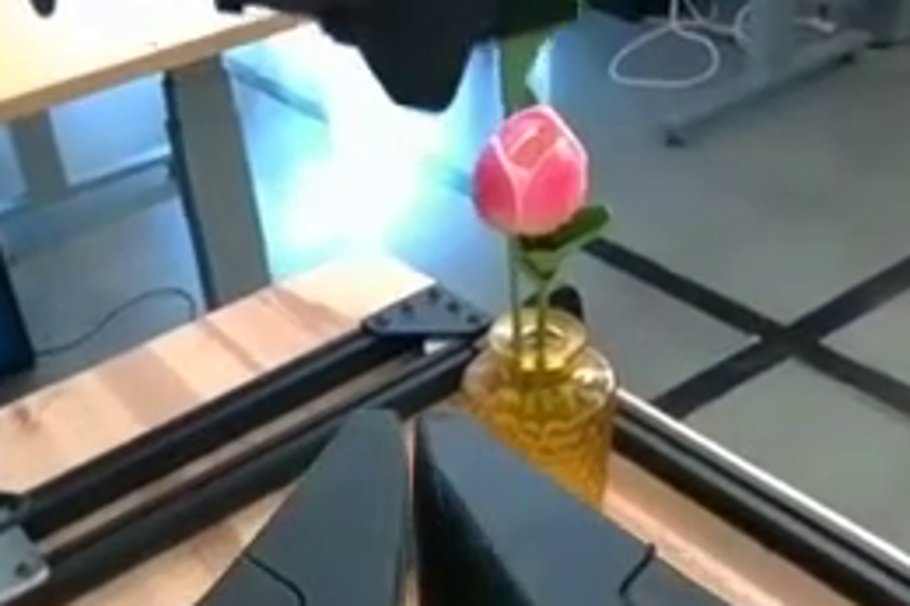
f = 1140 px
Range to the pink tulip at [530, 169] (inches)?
Approximately 13.2in
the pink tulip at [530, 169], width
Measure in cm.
Approximately 3.2cm
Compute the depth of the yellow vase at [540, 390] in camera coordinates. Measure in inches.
Approximately 21.0in
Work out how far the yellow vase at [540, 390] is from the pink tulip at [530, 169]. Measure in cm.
Approximately 22.1cm
